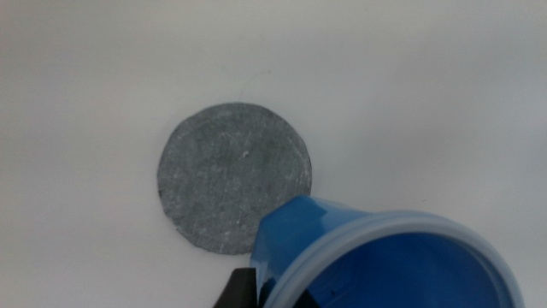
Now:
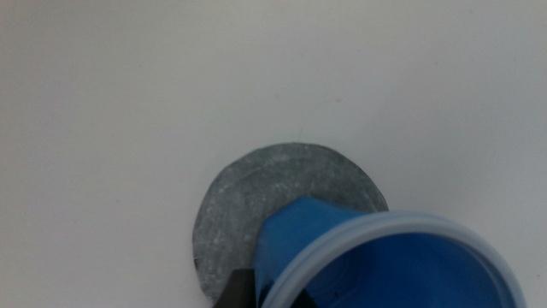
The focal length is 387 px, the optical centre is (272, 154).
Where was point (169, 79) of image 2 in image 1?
[138, 52]
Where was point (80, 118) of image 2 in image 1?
[69, 81]
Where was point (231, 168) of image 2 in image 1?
[187, 121]
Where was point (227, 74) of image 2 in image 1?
[183, 49]
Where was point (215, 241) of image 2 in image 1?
[175, 176]
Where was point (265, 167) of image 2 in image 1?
[213, 120]
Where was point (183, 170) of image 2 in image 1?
[149, 122]
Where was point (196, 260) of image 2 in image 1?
[160, 191]
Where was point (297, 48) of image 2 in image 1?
[236, 30]
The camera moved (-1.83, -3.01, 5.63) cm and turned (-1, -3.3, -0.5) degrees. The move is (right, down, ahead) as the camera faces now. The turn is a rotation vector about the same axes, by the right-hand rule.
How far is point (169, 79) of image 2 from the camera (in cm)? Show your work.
In image 1: (138, 52)
Lens distortion: small
With the camera's turn undone = (138, 52) rotated by (1, 3.3, 0.5) degrees = (163, 46)
Shift in y = 46 - 79 = -33 px
Pixels from centre = 46 - 154 = -108 px
Depth = (focal length · move down - pixels from centre · move ahead) / shift = (387 · (-3.01) - (-108) · 5.63) / (-33) = (-1164.87 - (-608.04)) / (-33) = -556.83 / (-33) = 16.9 cm
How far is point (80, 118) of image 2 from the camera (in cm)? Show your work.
In image 1: (69, 81)
Lens distortion: small
With the camera's turn undone = (69, 81) rotated by (1, 3.3, 0.5) degrees = (97, 74)
Shift in y = 74 - 118 = -44 px
Pixels from centre = 74 - 154 = -80 px
Depth = (focal length · move down - pixels from centre · move ahead) / shift = (387 · (-3.01) - (-80) · 5.63) / (-44) = (-1164.87 - (-450.4)) / (-44) = -714.47 / (-44) = 16.2 cm
